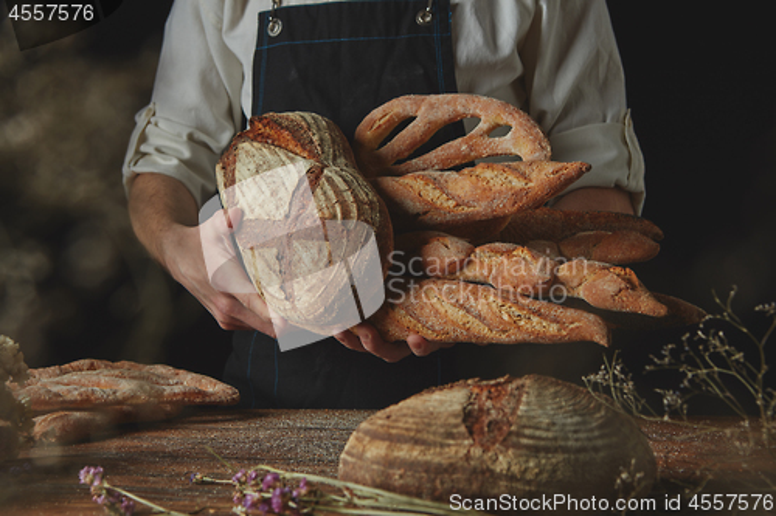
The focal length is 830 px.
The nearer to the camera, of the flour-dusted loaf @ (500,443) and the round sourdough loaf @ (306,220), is the flour-dusted loaf.
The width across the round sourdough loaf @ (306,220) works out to 15.0 centimetres.
